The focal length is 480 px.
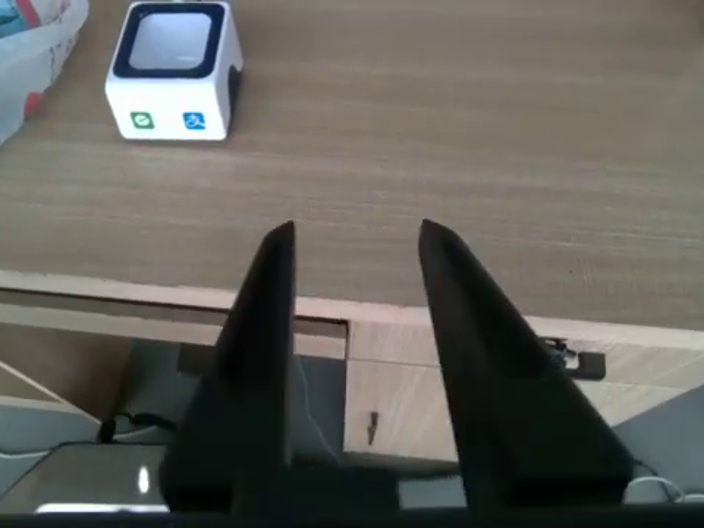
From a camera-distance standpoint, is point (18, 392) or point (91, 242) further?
point (18, 392)

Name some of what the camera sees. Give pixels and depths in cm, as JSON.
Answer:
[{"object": "scanner", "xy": [173, 74], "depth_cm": 36.9}]

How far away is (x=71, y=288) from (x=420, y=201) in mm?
279

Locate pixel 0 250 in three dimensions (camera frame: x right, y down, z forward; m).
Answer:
(-0.265, -0.011, 0.340)

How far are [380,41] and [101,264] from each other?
1.228 ft

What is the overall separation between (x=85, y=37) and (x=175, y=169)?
9.39 inches

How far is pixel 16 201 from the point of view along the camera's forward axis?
366mm

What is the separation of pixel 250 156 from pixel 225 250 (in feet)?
0.328

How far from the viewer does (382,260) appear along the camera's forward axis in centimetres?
36.9

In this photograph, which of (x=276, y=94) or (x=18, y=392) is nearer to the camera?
(x=276, y=94)

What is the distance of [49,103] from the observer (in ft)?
1.425

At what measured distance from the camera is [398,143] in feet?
1.435

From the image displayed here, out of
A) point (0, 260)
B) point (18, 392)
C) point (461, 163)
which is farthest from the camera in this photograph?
point (18, 392)

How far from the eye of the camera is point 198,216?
373 millimetres

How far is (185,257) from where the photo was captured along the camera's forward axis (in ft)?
1.157

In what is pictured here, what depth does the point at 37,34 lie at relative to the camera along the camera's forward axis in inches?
16.19

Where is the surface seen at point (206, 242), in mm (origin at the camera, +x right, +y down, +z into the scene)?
(-113, -16, 361)

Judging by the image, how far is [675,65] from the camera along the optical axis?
0.525 m
